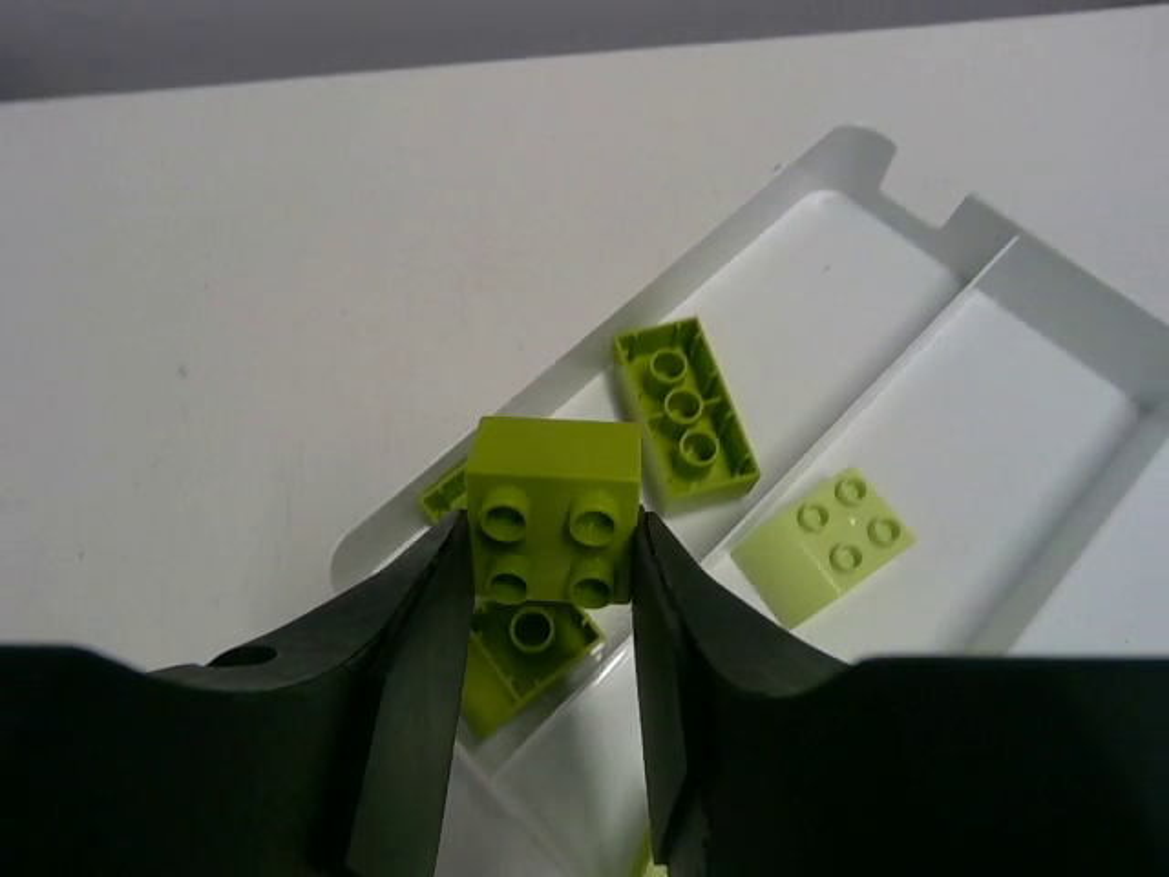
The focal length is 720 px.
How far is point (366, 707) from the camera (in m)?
0.072
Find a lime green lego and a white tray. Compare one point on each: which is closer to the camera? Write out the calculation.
Lime green lego: at (833, 538), depth ≈ 22.6 cm
White tray: at (947, 360), depth ≈ 27.5 cm
Compare the depths: 22.6 < 27.5
Answer: lime green lego
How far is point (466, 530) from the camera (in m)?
0.135
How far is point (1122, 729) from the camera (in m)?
0.032
